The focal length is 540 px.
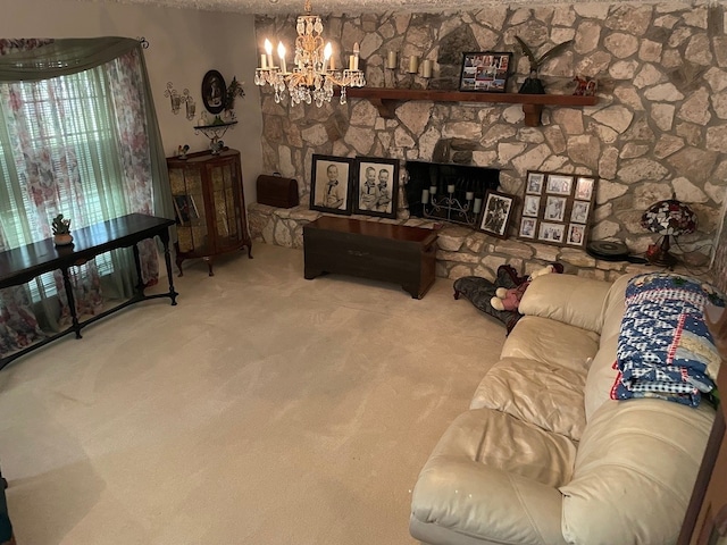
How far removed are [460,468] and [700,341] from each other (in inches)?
38.7

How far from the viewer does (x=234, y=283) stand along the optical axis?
465 cm

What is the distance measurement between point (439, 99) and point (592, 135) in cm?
123

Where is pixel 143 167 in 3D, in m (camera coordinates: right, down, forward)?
(-1.75, -0.84, 4.27)

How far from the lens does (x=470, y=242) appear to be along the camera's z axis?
14.8 feet

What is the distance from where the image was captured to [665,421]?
173 cm

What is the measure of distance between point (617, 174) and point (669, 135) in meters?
0.43

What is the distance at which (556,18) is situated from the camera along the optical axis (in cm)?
397

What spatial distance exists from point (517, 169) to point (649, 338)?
2665 millimetres

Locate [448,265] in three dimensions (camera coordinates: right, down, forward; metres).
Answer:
(0.73, -0.06, 4.64)

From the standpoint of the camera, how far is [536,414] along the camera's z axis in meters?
2.34

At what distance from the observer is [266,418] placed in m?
2.92

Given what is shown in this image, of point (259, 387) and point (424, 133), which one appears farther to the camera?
point (424, 133)

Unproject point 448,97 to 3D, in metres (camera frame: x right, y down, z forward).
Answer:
(0.68, -1.42, 4.33)

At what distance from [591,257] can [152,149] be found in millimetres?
3525

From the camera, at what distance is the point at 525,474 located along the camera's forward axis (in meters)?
1.98

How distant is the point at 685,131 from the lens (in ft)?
12.6

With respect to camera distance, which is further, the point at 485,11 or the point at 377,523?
the point at 485,11

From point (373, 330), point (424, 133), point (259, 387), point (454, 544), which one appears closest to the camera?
point (454, 544)

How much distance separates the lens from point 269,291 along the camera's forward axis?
4.50 metres

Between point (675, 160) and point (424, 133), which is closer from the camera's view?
point (675, 160)

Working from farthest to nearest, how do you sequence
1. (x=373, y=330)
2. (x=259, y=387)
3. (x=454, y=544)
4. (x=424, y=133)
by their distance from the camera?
1. (x=424, y=133)
2. (x=373, y=330)
3. (x=259, y=387)
4. (x=454, y=544)

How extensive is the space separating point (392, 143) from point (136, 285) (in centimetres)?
252
